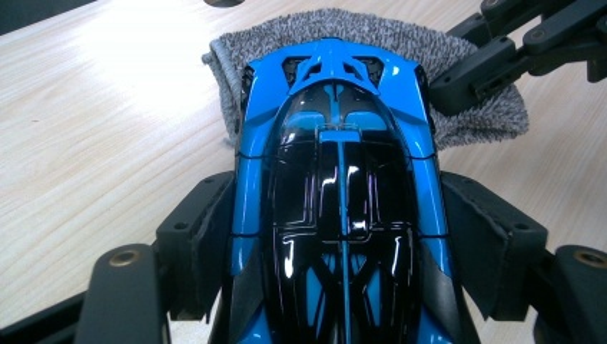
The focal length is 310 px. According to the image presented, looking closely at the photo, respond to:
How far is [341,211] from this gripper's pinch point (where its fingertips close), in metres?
0.041

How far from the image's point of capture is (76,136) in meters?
0.234

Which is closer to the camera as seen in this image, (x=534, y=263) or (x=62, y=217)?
(x=534, y=263)

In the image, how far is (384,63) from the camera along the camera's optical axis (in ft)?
0.343

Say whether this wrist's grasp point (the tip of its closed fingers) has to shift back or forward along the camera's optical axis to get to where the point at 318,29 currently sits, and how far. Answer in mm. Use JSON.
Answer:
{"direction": "forward", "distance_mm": 34}

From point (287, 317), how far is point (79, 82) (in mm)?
296

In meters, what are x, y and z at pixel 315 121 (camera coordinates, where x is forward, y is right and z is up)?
(0.089, 0.003, 0.015)

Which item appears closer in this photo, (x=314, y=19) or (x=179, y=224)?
(x=179, y=224)

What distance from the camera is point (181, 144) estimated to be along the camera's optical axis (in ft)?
0.771

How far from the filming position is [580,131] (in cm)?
26.0

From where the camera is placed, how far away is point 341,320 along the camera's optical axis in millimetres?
63

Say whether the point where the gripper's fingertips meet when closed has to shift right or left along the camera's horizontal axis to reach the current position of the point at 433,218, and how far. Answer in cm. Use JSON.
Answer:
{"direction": "right", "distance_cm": 2.4}

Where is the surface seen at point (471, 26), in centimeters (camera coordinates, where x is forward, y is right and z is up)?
(15.5, 8.4, 7.3)

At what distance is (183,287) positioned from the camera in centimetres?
6.5

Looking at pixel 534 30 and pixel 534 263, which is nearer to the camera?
pixel 534 263

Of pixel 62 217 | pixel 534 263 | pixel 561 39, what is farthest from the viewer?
pixel 62 217

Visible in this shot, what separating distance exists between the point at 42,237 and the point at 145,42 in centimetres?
19.7

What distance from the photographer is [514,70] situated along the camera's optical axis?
13.7 cm

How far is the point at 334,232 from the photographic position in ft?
0.232

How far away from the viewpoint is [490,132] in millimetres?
161

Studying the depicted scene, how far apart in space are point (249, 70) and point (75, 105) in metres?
0.223

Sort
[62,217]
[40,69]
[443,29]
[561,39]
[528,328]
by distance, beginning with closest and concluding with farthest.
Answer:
[561,39], [528,328], [62,217], [40,69], [443,29]

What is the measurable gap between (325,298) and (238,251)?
25 millimetres

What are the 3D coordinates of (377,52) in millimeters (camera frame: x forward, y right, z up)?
(109, 26, 42)

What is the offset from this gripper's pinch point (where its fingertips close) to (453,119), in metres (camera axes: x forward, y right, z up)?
(0.044, 0.066, 0.034)

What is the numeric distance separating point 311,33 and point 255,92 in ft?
0.217

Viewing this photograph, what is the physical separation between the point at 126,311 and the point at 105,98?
10.32 inches
